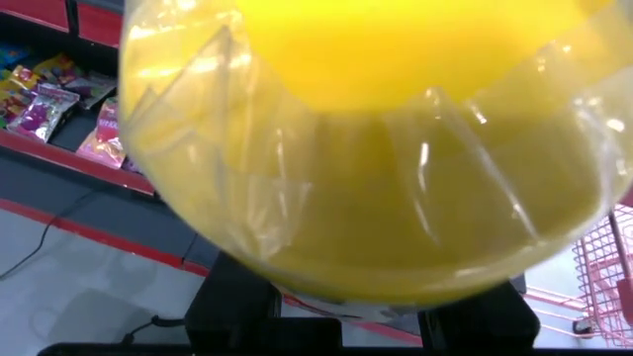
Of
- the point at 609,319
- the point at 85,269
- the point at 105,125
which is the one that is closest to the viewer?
the point at 609,319

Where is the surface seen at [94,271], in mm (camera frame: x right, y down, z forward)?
(-713, 295, 1050)

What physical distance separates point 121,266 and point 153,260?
10.0 centimetres

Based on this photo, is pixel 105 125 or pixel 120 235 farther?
pixel 120 235

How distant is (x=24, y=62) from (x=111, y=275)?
65.9cm

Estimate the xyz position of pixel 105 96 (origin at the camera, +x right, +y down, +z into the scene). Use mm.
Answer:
(-547, -218, 844)

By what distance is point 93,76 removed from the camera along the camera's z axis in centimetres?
88.4

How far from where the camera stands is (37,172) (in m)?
1.109

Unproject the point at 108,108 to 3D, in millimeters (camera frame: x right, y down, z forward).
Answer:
(-501, -173, 784)

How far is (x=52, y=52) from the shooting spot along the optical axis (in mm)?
911

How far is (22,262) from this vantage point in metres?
1.032

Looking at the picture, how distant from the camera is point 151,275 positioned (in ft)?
3.505

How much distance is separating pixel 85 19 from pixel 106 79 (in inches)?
21.84

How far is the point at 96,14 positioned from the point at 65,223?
0.914 meters

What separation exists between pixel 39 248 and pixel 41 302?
17.4 centimetres

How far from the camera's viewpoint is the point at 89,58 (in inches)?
35.76

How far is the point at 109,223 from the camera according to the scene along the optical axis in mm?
1062

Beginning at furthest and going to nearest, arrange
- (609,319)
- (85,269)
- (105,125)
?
(85,269) → (105,125) → (609,319)

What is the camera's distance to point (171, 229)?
108.3 centimetres

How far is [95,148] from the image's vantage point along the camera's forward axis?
755 mm

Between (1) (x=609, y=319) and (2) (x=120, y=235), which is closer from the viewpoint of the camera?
(1) (x=609, y=319)

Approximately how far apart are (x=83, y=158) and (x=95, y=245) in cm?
47.3

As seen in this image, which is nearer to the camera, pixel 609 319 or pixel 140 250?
pixel 609 319
